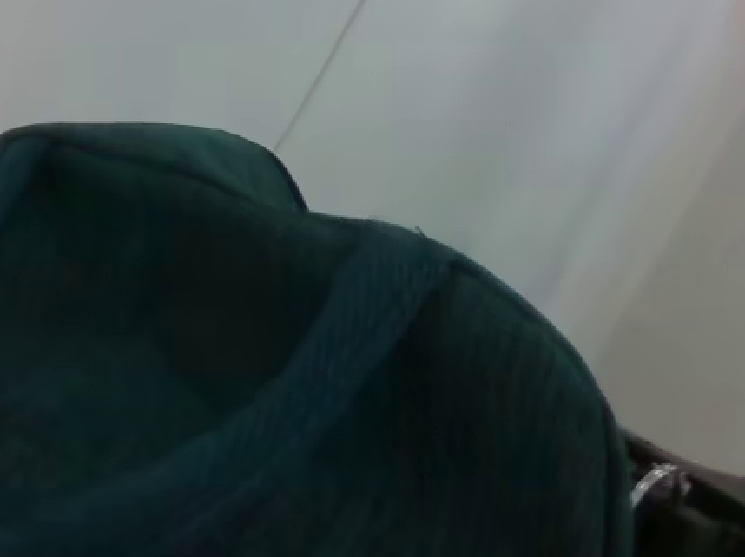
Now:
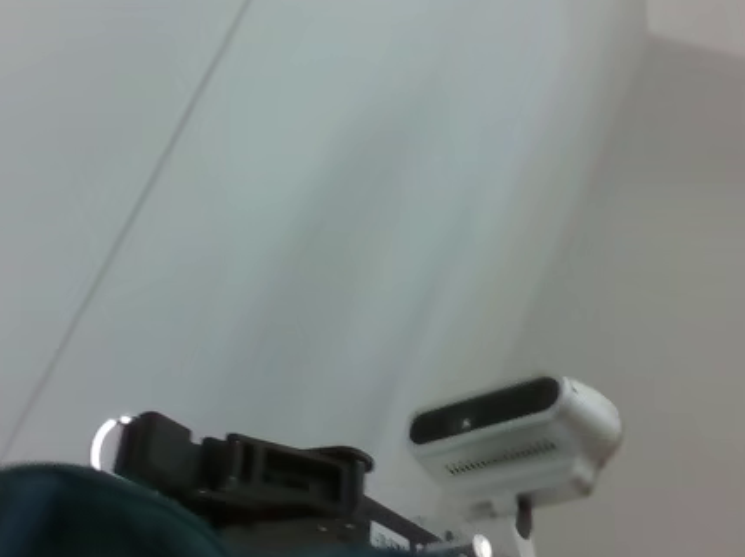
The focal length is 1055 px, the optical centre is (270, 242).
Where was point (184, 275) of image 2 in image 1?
[395, 101]
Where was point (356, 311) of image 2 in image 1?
[558, 145]
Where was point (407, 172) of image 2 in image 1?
out of view
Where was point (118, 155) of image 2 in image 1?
out of view
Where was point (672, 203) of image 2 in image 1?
out of view
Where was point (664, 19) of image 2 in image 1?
out of view
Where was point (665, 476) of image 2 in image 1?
out of view
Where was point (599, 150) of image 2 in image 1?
out of view
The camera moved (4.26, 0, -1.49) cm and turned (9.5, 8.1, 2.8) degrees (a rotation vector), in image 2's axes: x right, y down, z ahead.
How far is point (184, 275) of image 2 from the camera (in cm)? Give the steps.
Match in image 1: (395, 101)
Lens distortion: small
Without the rotation = (395, 101) rotated by (-9.5, -8.1, -2.8) degrees = (242, 275)
Shift in x = 242 - 184 = 58 px
Pixels from centre = 242 - 270 = -28 px
Depth = (focal length * move right - pixels from centre * move ahead) / shift = (1055 * 4.26 - (-28) * (-1.49)) / 58 = (4494.3 - 41.72) / 58 = 4452.58 / 58 = 76.8 cm
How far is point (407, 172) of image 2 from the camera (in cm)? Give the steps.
Match in image 1: out of view, so can't triangulate
Depth by eye: about 107.3 cm
